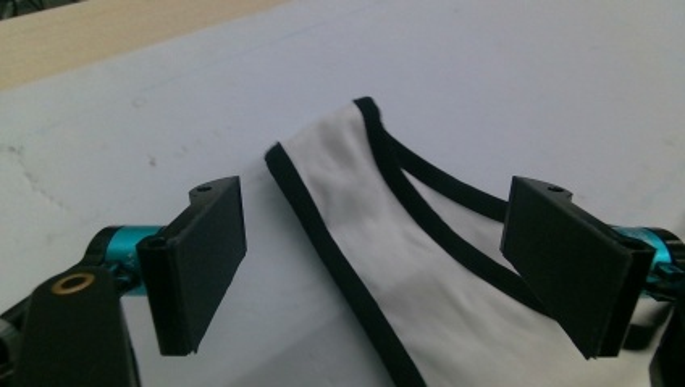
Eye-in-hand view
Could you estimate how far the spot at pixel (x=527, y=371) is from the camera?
123 mm.
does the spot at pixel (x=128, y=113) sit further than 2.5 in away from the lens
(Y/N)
Y.
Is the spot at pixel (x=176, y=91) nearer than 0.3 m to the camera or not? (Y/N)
Y.
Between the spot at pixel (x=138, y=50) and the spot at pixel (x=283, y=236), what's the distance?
122 mm.
